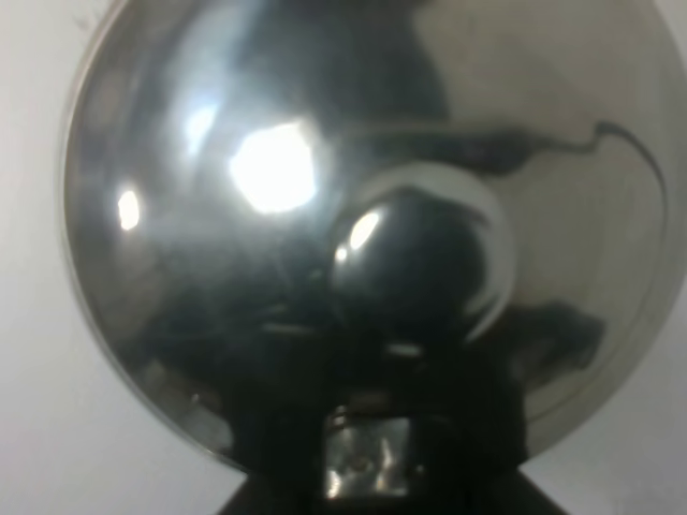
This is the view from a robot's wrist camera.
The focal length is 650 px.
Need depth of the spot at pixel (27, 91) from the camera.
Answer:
I'd estimate 17.7 centimeters.
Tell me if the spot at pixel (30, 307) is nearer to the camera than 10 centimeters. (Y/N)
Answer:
N
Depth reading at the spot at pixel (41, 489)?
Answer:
I'd estimate 19.6 centimeters.
